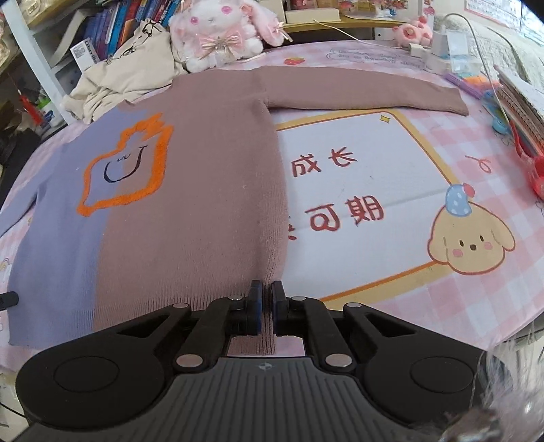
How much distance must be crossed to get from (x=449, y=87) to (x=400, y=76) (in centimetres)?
8.5

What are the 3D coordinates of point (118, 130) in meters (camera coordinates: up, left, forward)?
(0.159, 0.239, 0.345)

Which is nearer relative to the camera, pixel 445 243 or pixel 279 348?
pixel 279 348

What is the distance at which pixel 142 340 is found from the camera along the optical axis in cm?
6.1

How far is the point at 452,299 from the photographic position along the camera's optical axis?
0.457 ft

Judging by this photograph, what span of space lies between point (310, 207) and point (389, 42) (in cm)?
51.3

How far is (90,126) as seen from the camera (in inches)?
15.18

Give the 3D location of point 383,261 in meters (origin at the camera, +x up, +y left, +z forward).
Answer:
(-0.025, -0.086, 0.167)

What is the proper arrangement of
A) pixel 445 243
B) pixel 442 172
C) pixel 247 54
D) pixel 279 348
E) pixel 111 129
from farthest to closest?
1. pixel 247 54
2. pixel 111 129
3. pixel 442 172
4. pixel 445 243
5. pixel 279 348

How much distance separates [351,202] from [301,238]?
54mm

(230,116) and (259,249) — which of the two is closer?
(259,249)

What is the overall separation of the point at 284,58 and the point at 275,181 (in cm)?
33.3

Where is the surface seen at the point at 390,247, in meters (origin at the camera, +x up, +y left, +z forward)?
(-0.015, -0.094, 0.172)

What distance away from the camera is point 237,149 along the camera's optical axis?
0.246 m

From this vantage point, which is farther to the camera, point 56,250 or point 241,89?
point 241,89

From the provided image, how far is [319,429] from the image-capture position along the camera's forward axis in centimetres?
3.5

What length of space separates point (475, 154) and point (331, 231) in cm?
20.6

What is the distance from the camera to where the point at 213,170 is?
0.775 feet

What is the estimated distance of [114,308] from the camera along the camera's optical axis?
0.512 ft

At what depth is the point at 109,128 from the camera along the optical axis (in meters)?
0.358

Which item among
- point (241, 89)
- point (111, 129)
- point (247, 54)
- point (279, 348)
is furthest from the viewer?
point (247, 54)

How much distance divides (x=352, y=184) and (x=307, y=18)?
1.566 ft

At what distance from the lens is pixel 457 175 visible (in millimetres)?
193
